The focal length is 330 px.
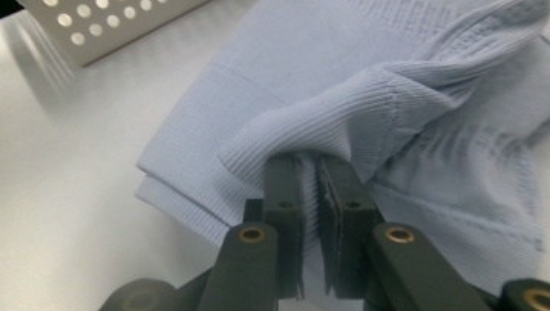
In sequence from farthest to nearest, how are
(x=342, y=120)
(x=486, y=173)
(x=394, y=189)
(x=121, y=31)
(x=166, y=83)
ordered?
1. (x=121, y=31)
2. (x=166, y=83)
3. (x=394, y=189)
4. (x=486, y=173)
5. (x=342, y=120)

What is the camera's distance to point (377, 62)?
142mm

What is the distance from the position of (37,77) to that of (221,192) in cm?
26.4

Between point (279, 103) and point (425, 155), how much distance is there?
0.220ft

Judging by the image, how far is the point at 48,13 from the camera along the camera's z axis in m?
0.236

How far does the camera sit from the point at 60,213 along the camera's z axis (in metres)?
0.181

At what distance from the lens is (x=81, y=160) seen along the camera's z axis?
0.206 meters

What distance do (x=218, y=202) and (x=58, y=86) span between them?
235mm

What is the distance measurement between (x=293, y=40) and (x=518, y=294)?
0.446 ft

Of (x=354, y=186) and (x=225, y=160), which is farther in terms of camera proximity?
(x=225, y=160)

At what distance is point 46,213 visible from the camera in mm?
183

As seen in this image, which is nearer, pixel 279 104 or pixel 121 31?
pixel 279 104

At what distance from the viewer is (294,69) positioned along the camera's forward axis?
0.482ft

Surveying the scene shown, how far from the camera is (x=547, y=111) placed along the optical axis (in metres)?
0.136

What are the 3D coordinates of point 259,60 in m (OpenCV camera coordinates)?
(-0.007, -0.044, 0.155)

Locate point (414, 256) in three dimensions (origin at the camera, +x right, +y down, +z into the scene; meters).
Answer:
(0.027, 0.019, 0.063)

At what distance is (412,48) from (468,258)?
0.286ft

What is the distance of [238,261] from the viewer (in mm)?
62

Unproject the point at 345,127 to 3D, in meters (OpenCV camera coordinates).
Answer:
(0.021, -0.008, 0.101)

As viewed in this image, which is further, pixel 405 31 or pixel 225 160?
pixel 405 31

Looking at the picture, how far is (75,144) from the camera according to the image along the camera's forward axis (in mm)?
216

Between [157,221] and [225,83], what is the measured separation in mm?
78

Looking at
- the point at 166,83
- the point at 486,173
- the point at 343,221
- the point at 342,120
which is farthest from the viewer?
the point at 166,83
